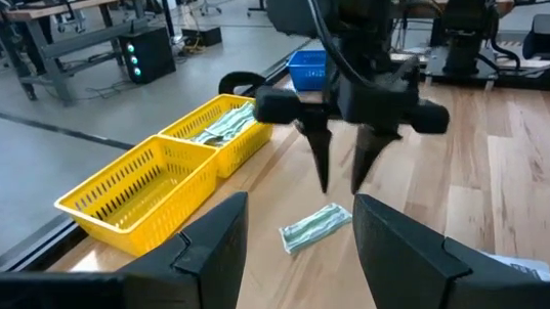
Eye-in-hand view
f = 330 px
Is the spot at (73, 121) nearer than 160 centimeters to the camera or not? no
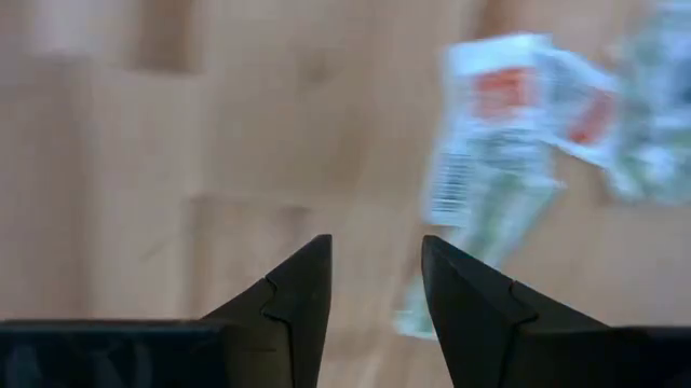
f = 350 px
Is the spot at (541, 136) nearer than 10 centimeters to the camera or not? no
